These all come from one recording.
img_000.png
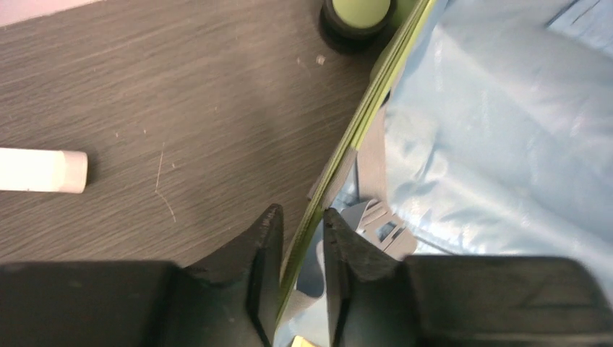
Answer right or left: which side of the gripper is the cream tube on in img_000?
left

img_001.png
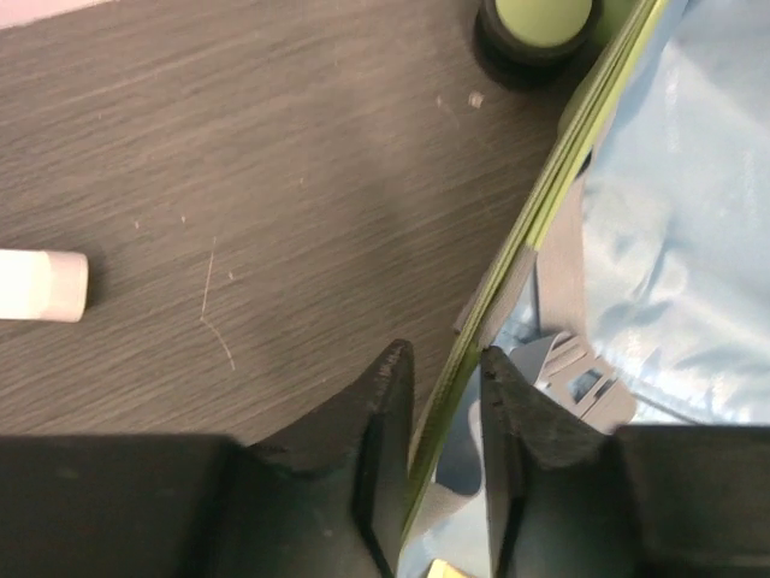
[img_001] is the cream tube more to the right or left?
left

